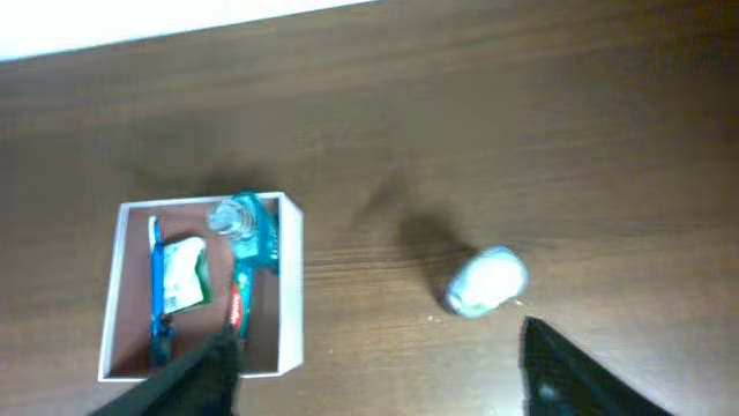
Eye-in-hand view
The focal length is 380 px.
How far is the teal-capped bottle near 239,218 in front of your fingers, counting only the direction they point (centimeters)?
21.7 cm

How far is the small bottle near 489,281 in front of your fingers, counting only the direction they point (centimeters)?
18.3 cm

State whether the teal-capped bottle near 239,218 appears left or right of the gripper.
left

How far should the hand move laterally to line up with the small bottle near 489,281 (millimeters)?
right 99 mm

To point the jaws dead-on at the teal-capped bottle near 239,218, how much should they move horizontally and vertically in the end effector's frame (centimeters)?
left 11.1 cm, then down 7.3 cm

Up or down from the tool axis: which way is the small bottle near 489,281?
down

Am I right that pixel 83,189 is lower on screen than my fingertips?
no

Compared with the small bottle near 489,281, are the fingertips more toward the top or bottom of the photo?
bottom

